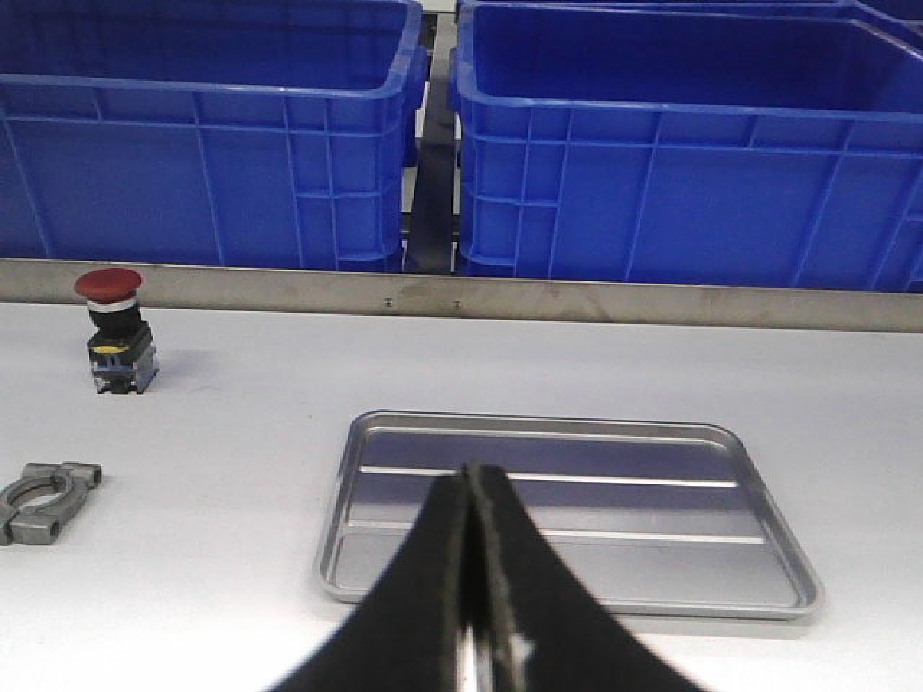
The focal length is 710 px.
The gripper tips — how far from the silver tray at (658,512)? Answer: roughly 29.6 centimeters
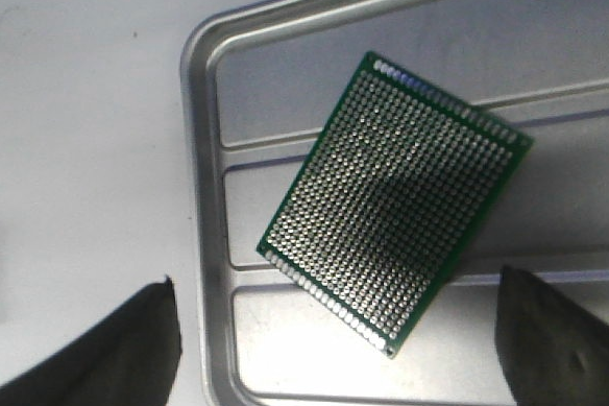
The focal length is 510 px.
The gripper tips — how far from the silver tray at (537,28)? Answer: roughly 10.3 centimeters
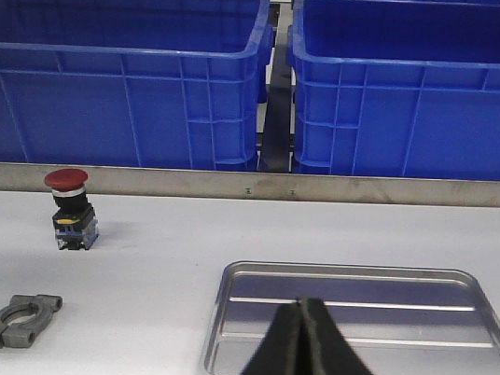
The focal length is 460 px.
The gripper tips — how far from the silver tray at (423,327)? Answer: roughly 29.4 centimeters
